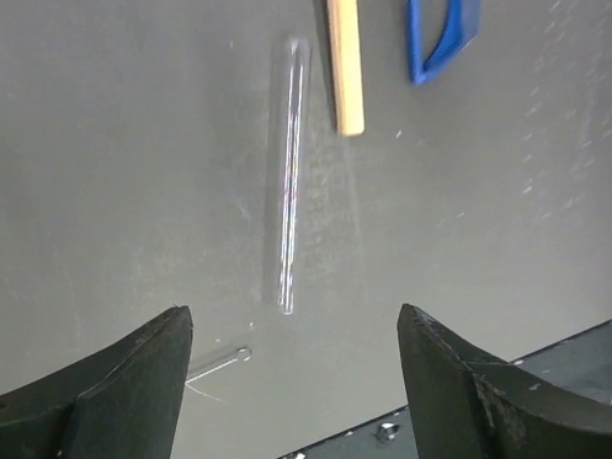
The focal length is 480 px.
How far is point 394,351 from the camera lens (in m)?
0.327

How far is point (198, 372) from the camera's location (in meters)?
0.276

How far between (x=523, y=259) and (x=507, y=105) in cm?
11.1

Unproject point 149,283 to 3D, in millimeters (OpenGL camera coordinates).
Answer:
(-84, -29, -254)

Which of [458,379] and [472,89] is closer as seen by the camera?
[458,379]

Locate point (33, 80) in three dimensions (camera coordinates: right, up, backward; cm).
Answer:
(-12.2, 6.7, -21.3)

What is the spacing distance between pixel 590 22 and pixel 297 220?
0.763 ft

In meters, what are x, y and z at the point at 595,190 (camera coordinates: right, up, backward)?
(0.213, 0.029, -0.361)

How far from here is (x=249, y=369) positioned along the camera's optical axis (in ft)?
0.946

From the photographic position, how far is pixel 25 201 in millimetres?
222

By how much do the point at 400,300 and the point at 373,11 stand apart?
0.573ft

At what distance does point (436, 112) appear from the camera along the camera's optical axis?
0.295m

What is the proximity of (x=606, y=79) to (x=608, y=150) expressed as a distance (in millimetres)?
51

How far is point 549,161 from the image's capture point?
13.31 inches

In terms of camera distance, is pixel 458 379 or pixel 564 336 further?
pixel 564 336

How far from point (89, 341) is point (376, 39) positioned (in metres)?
0.225

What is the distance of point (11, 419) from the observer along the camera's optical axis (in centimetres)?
6.0

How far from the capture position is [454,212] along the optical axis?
31.8 cm

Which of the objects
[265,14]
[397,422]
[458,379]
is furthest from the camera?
[397,422]

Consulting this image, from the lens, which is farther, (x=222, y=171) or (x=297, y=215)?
(x=297, y=215)

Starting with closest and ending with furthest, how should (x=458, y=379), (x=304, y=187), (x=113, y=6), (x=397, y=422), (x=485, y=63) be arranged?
1. (x=458, y=379)
2. (x=113, y=6)
3. (x=304, y=187)
4. (x=485, y=63)
5. (x=397, y=422)

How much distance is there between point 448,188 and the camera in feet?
1.022

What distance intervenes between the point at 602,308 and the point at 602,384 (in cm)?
7.3
